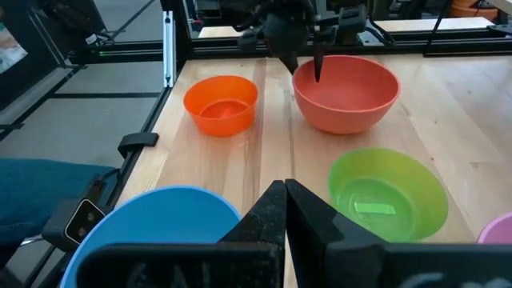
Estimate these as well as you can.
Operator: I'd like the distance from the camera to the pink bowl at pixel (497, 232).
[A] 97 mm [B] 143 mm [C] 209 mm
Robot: [C]
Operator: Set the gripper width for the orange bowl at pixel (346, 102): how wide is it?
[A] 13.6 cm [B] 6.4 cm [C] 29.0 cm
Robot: [A]
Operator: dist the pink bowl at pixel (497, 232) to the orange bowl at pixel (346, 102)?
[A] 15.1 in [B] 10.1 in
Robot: [B]
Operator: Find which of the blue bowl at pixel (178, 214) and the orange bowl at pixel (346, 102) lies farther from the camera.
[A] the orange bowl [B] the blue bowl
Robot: [A]
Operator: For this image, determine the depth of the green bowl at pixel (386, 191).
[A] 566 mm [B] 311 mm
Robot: [B]
